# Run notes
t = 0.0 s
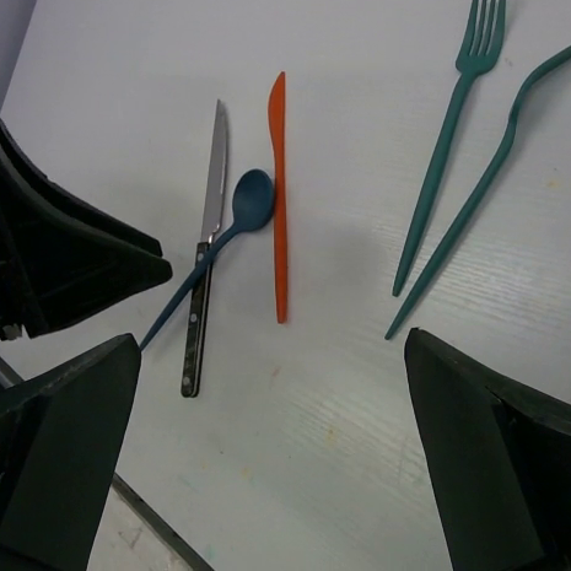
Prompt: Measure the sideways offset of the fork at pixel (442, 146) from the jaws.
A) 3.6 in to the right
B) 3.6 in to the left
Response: A) 3.6 in to the right

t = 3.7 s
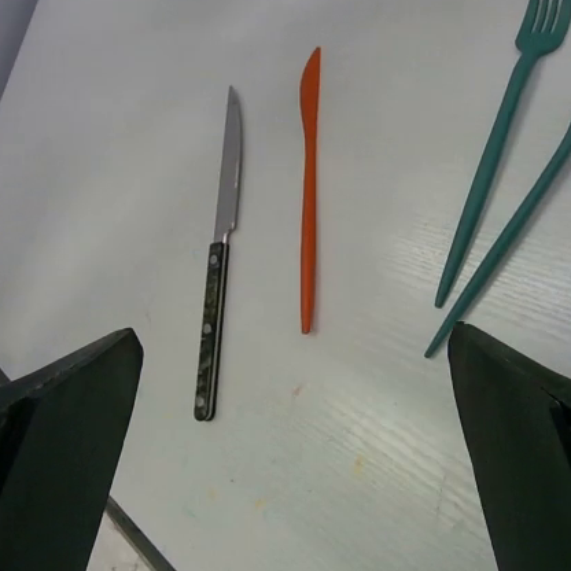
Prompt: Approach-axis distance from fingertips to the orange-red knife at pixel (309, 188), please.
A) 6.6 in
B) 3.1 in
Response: A) 6.6 in

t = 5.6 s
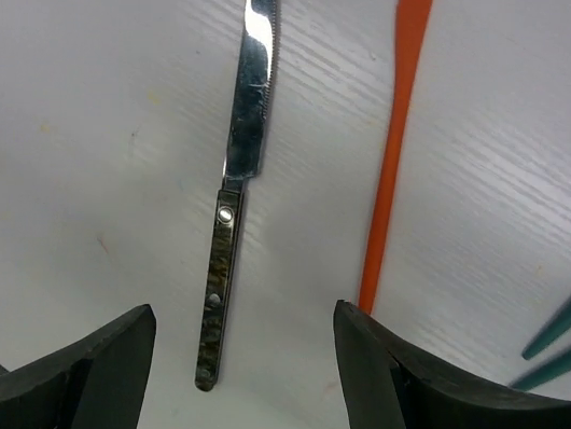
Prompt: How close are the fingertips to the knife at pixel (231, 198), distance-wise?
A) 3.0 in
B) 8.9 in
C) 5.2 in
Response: A) 3.0 in

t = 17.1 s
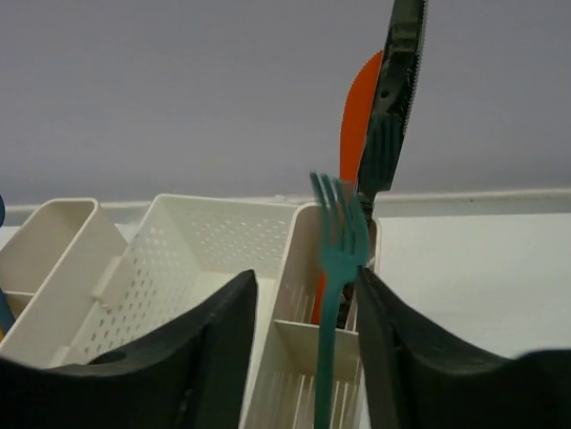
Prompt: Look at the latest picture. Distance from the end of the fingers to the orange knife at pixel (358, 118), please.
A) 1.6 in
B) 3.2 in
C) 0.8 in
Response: B) 3.2 in

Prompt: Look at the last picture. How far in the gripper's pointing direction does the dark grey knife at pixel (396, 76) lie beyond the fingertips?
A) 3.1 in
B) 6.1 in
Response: A) 3.1 in

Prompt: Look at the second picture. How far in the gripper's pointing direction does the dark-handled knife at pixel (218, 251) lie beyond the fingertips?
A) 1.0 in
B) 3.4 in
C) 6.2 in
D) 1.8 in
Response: C) 6.2 in

